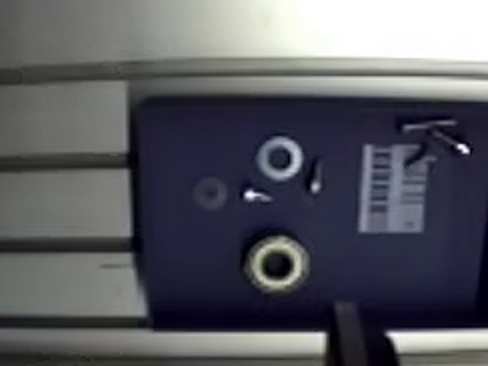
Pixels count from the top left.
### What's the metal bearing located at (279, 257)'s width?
3.5 centimetres

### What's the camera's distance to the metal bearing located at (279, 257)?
42.8 centimetres

